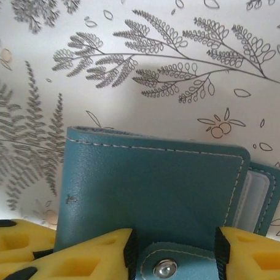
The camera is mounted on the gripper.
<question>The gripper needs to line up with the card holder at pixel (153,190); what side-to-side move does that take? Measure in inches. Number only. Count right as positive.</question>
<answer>-0.3</answer>
